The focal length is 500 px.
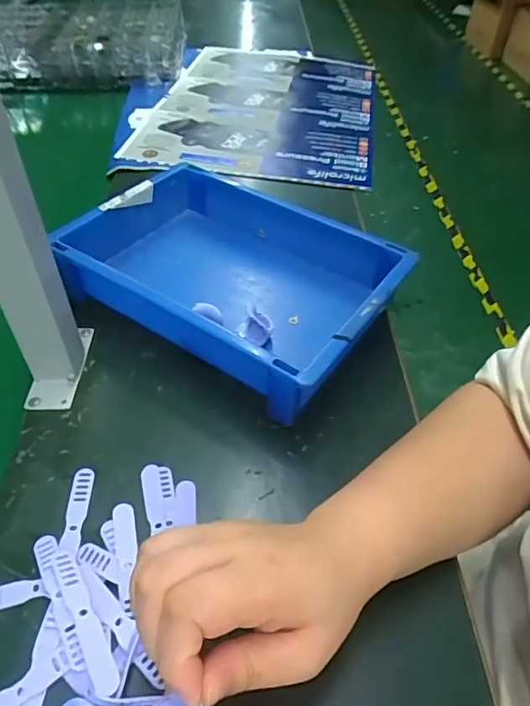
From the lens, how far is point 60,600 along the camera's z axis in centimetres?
31.4

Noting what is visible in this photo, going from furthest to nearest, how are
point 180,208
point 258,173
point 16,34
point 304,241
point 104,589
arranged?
point 16,34, point 258,173, point 180,208, point 304,241, point 104,589

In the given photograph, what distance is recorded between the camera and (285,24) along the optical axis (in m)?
1.349

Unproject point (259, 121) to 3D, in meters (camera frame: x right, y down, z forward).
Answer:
(-0.009, -0.395, 0.857)

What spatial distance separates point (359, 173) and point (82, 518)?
24.12 inches

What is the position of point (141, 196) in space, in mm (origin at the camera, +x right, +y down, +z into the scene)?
(-137, -173, 556)

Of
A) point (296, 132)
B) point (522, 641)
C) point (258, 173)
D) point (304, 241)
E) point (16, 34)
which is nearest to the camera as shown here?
point (522, 641)

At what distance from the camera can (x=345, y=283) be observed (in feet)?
1.761

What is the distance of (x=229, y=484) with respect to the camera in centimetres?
39.0

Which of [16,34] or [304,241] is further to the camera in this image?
[16,34]

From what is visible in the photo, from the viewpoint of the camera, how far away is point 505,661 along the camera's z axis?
1.150 ft

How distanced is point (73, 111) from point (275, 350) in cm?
84.1

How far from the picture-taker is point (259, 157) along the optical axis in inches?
30.38

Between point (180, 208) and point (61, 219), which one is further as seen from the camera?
point (61, 219)

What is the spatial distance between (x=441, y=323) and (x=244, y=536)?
5.001ft

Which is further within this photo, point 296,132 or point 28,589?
point 296,132

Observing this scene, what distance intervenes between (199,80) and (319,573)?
102.2 cm

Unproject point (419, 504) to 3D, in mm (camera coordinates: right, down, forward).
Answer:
(95, 93, 310)

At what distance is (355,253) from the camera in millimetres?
520

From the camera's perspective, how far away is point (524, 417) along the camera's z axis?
0.339 metres

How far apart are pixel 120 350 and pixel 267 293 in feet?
0.523

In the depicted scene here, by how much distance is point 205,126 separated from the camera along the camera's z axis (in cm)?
84.1

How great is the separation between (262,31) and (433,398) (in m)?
1.126
